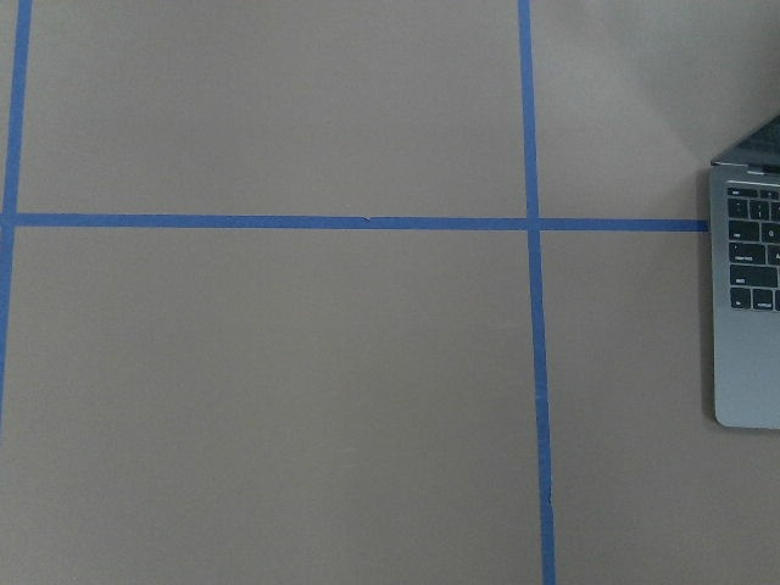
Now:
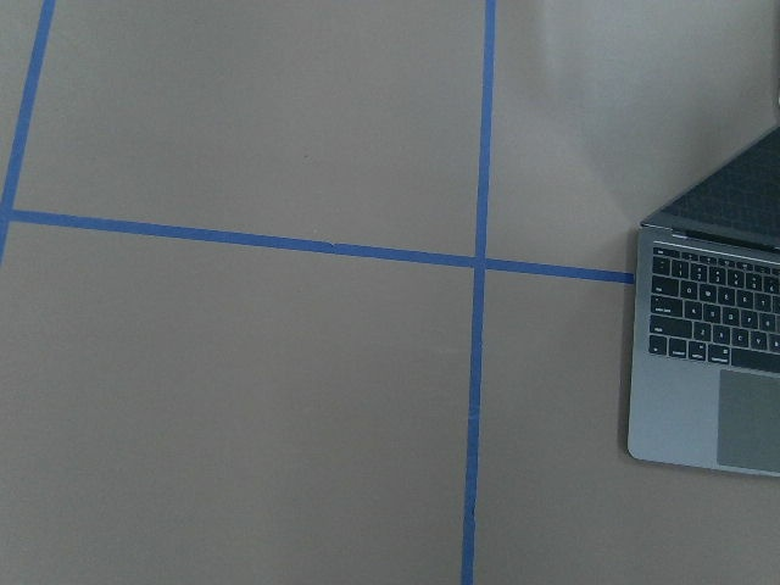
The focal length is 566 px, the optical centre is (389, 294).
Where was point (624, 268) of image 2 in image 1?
[696, 215]
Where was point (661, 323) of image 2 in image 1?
[742, 273]
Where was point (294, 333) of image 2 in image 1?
[335, 321]
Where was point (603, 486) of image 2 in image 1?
[691, 460]
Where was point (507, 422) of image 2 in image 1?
[578, 398]
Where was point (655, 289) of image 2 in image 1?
[732, 235]
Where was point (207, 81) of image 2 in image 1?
[211, 48]
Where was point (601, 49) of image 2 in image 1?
out of view
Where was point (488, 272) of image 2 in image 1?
[543, 233]
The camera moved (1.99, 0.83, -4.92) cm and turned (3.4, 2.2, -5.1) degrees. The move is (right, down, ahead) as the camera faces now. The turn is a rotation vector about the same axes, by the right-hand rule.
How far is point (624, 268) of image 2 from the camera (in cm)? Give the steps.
In image 1: (696, 215)
Lens distortion: small
Without the rotation = (696, 215) rotated by (-3.4, -2.2, 5.1) degrees = (671, 276)
Disparity in x = 671 − 624 = 47 px
Pixels from centre = 671 − 389 = 282 px
Depth = (focal length × move right − pixels from centre × move ahead) / disparity = (566 × 1.99 − 282 × (-4.92)) / 47 = (1126.34 − (-1387.44)) / 47 = 2513.78 / 47 = 53.5 cm
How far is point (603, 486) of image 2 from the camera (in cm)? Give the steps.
In image 1: (691, 460)
Lens distortion: small
Without the rotation = (691, 460) rotated by (-3.4, -2.2, 5.1) degrees = (652, 519)
Disparity in x = 652 − 603 = 49 px
Pixels from centre = 652 − 389 = 263 px
Depth = (focal length × move right − pixels from centre × move ahead) / disparity = (566 × 1.99 − 263 × (-4.92)) / 49 = (1126.34 − (-1293.96)) / 49 = 2420.3 / 49 = 49.4 cm
